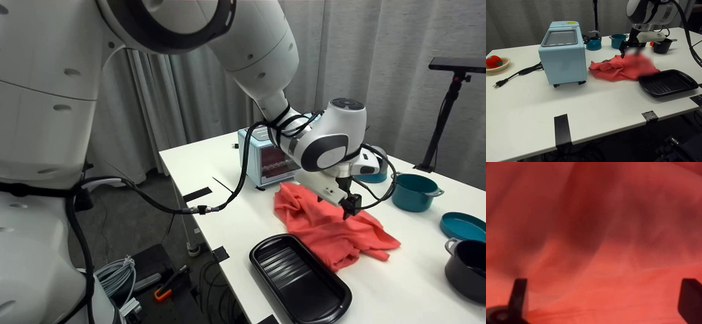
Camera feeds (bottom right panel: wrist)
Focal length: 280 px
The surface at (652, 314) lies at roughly 0.258 m from the camera.
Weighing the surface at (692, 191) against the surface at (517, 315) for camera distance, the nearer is the surface at (517, 315).
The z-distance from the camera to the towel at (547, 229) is 0.157 m.
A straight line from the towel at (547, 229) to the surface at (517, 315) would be 0.058 m long.
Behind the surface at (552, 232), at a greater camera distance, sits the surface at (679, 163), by 0.025 m.
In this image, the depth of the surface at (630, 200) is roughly 0.169 m.
